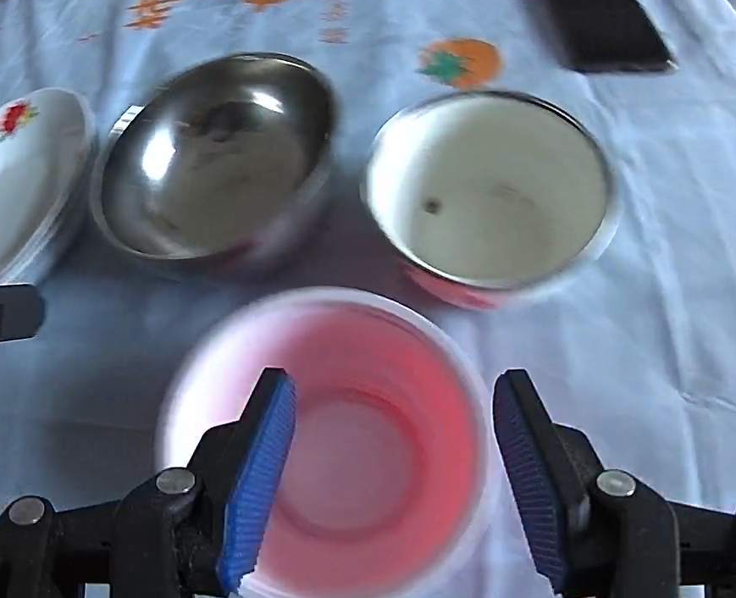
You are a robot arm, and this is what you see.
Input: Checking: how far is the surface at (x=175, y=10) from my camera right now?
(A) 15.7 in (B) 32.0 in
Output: A
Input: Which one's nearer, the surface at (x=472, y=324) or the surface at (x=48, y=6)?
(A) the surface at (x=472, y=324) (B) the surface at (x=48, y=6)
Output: A
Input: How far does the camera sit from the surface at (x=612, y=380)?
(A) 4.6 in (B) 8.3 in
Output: B
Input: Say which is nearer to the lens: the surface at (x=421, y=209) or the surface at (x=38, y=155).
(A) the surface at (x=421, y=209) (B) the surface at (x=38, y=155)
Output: A
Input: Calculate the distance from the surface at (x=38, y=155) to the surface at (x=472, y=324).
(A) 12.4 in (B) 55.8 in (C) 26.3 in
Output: A
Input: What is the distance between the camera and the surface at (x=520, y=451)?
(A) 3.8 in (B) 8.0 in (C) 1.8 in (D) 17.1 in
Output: A
